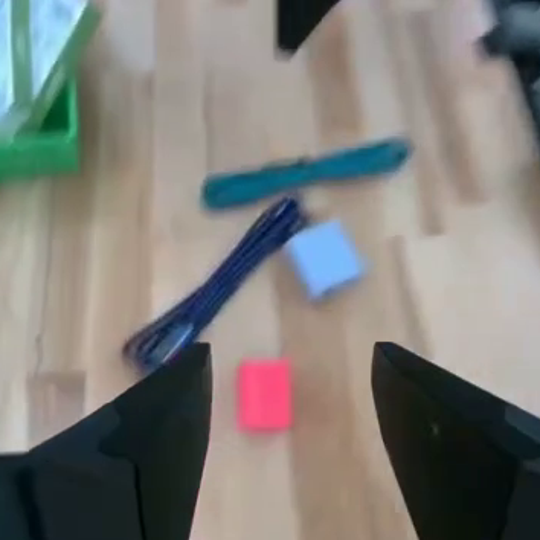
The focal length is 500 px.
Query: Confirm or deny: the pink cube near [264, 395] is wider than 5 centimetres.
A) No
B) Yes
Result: A)
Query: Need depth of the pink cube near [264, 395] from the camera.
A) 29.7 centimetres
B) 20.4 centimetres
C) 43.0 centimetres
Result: A)
